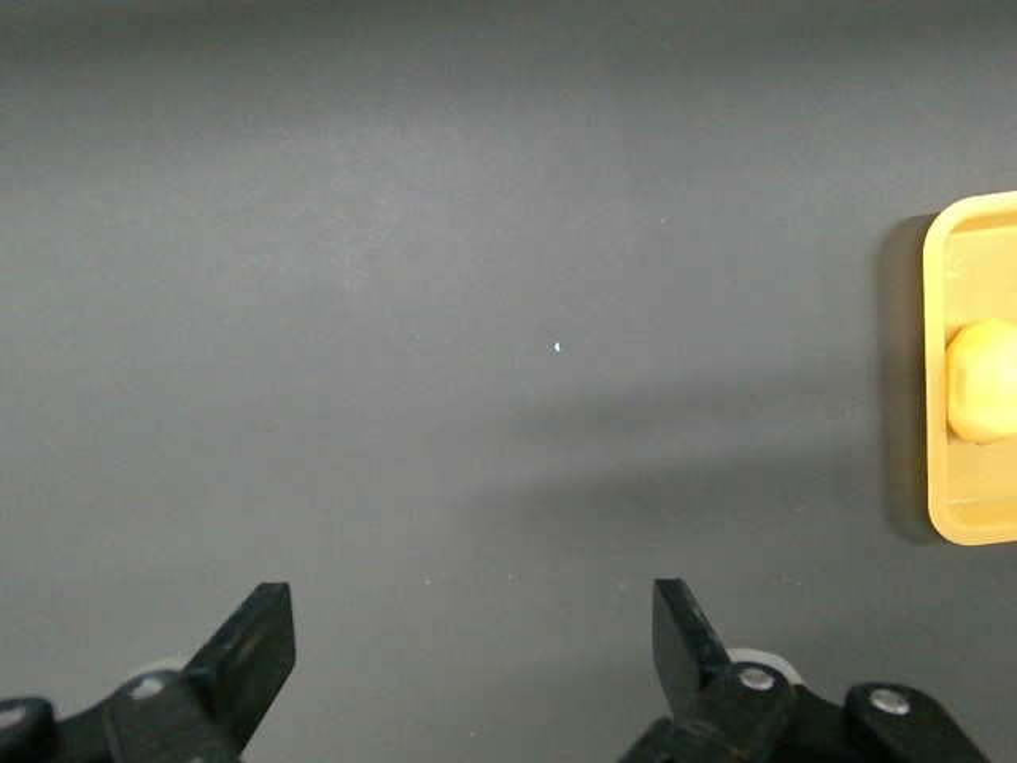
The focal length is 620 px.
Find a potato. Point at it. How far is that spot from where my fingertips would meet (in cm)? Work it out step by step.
Where the fingertips would meet: pixel (474, 621), depth ≈ 16.4 cm
Potato: pixel (986, 379), depth ≈ 43.3 cm
Ahead = object depth - fingertip depth = 43.3 - 16.4 = 26.9 cm
Right of the fingertips ≈ 34.6 cm
Down from the fingertips ≈ -6.9 cm
Distance = √(ahead² + right² + down²) = √(26.9² + 34.6² + (-6.9)²) = 44.4 cm
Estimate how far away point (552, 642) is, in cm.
51.2
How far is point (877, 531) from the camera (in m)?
0.499
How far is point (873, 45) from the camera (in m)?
0.442
